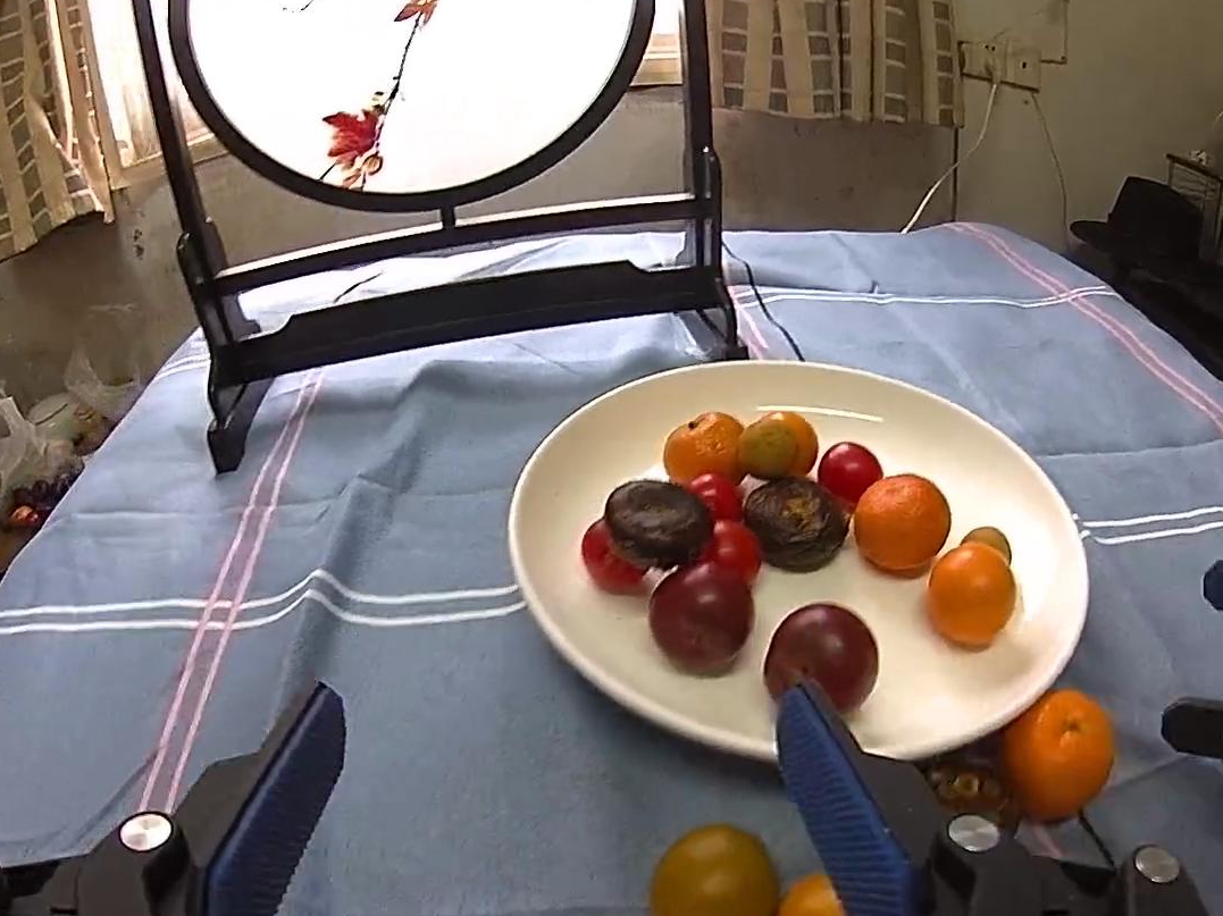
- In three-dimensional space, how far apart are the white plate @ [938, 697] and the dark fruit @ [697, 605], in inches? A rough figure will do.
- Approximately 4 inches
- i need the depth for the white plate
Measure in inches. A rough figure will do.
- Approximately 9 inches
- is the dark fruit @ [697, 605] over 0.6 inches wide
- Yes
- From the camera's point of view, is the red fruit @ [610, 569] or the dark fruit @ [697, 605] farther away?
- The red fruit
